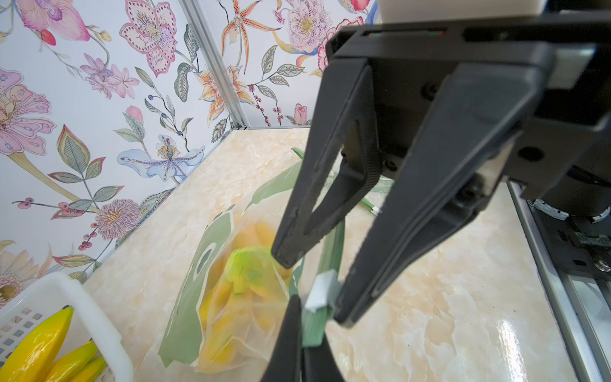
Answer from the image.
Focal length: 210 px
How far is point (171, 27) from where the picture was taken? 0.57 m
How far is point (357, 77) from where the picture was taken? 0.08 m
How far is point (444, 311) from where the picture was taken? 0.25 m
How far is point (520, 38) from where the picture was taken? 0.06 m
